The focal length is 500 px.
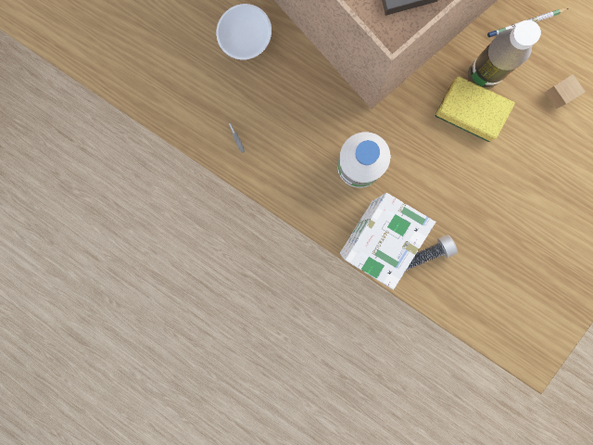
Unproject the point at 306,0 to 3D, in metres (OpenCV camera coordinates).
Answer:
(0.012, -0.285, 0.644)

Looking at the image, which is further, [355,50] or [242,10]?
[242,10]

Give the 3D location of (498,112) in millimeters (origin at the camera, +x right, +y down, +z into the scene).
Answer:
(285, -156, 729)

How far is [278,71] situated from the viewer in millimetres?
777

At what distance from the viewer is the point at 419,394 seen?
1599 millimetres

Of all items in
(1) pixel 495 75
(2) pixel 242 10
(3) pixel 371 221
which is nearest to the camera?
(3) pixel 371 221

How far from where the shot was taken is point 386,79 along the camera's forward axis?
63.1 cm

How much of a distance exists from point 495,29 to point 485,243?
31.8 cm

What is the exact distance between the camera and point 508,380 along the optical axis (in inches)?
62.46

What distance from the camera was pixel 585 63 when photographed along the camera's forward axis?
755 mm

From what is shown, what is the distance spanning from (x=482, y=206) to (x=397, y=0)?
328mm

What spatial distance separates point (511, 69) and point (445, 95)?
110 millimetres

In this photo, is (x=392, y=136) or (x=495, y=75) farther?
(x=392, y=136)

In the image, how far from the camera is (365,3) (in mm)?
769

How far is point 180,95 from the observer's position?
0.784 metres

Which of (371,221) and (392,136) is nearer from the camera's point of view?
(371,221)

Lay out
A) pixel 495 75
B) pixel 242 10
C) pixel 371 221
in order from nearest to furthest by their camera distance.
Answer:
pixel 371 221 < pixel 495 75 < pixel 242 10

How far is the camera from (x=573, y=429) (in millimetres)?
1575

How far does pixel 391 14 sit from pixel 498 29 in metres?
0.158

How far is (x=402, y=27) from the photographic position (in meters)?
0.765

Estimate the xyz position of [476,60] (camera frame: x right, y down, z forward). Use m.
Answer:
(0.253, -0.228, 0.722)

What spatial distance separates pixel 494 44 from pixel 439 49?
0.117 meters

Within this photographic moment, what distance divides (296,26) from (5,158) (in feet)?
4.454
